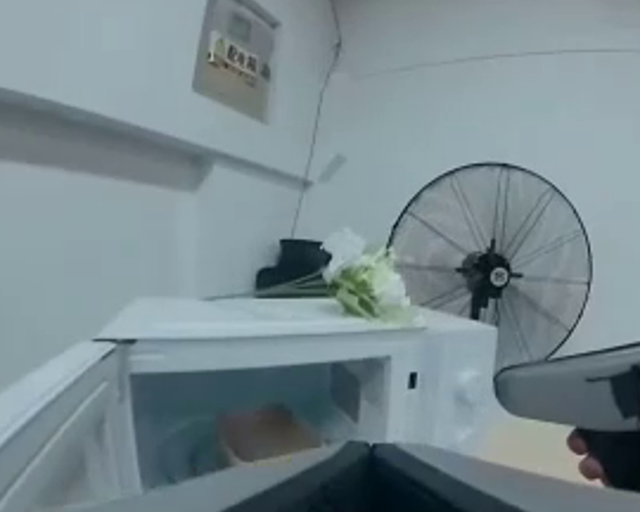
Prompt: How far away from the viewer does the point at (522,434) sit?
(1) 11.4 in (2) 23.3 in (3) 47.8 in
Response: (2)

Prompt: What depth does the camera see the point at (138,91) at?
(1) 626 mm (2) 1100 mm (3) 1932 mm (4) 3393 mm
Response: (2)

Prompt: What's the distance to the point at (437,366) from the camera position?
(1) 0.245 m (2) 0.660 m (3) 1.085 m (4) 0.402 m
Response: (4)

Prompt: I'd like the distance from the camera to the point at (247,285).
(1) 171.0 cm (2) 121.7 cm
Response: (1)

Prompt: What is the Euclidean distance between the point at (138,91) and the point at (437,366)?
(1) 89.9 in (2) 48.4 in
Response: (2)

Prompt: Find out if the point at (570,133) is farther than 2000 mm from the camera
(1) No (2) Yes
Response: (1)

